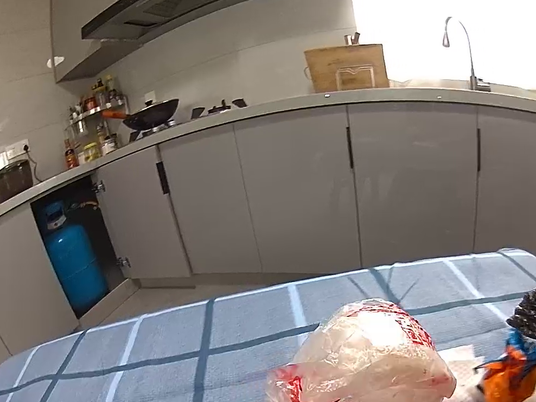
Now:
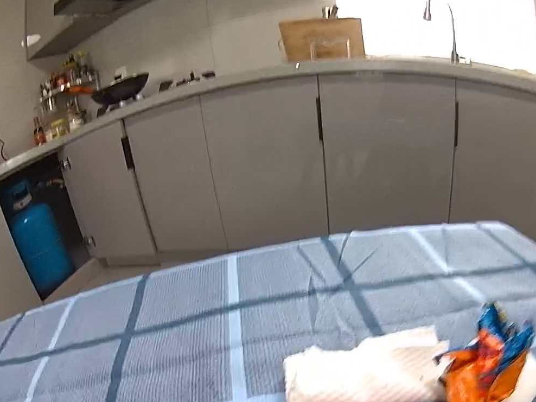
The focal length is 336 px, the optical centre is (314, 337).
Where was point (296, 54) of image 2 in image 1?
[322, 81]
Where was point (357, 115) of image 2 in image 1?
[385, 143]
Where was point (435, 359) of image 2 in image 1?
[474, 370]
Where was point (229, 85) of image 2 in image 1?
[262, 115]
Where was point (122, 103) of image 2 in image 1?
[155, 129]
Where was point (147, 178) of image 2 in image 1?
[183, 203]
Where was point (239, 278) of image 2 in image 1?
[302, 304]
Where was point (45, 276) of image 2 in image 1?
[81, 295]
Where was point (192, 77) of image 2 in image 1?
[224, 105]
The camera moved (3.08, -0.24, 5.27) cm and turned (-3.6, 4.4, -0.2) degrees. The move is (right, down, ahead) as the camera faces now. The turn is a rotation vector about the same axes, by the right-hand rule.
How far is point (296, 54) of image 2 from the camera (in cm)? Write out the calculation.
Match in image 1: (322, 81)
Lens distortion: too large to triangulate
Depth ≈ 107.0 cm
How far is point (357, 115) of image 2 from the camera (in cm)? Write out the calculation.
Match in image 1: (385, 143)
Lens distortion: too large to triangulate
Depth ≈ 87.5 cm
